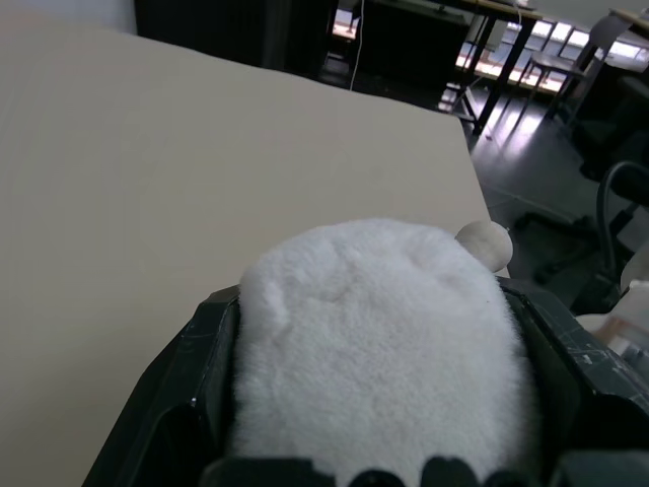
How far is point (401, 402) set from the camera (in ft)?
0.200

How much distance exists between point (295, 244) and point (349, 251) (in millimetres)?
12

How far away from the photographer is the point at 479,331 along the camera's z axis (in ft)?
0.233

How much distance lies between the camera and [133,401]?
0.061m

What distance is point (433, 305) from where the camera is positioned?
0.072m

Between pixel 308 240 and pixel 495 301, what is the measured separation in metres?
0.039

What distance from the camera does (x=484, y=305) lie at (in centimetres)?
7.5

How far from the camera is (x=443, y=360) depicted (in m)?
0.065

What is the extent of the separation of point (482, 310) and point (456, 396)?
18 mm

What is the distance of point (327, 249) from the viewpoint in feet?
0.274

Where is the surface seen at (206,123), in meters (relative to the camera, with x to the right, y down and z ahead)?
(-0.108, -0.112, 0.366)

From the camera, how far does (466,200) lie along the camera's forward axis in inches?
15.87

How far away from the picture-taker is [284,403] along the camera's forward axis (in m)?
0.063

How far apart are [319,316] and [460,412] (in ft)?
0.089

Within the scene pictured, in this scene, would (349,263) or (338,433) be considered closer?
(338,433)

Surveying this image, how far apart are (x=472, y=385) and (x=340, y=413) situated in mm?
22

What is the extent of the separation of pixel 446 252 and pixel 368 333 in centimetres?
2.9

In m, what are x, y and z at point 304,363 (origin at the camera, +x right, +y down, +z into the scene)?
(-0.003, 0.019, 0.065)

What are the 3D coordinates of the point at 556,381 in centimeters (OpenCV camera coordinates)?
(3.9, 2.3, 6.6)
